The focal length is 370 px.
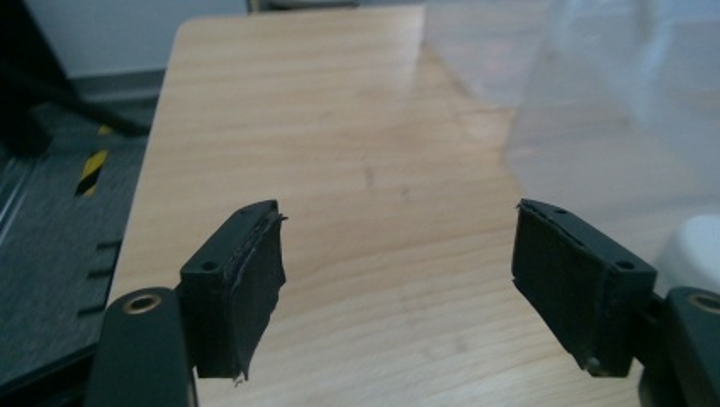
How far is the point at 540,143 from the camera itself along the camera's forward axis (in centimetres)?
21.6

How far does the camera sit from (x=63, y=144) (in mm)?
1163

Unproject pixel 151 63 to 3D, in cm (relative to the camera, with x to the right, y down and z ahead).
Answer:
(-72.1, -48.6, 126.7)

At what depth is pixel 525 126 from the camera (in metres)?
0.229

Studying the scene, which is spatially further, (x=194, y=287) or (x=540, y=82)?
(x=540, y=82)

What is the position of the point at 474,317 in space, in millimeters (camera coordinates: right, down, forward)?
(57, 57, 182)

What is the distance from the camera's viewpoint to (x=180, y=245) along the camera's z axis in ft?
0.684

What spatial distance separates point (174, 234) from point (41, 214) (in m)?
1.068

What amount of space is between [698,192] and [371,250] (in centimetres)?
14.3

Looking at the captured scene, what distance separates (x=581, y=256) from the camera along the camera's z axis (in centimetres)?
7.7

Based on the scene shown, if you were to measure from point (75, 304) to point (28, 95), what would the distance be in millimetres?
717

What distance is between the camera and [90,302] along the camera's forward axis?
81.1cm

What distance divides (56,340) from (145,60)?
928 mm

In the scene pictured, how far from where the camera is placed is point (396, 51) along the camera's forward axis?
0.369m

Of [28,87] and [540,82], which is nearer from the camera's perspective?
[540,82]

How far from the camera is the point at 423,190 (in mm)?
240

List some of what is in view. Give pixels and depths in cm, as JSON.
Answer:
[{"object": "ball", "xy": [693, 255], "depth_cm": 14.1}]

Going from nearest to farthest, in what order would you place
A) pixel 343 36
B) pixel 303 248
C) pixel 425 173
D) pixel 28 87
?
1. pixel 303 248
2. pixel 425 173
3. pixel 343 36
4. pixel 28 87
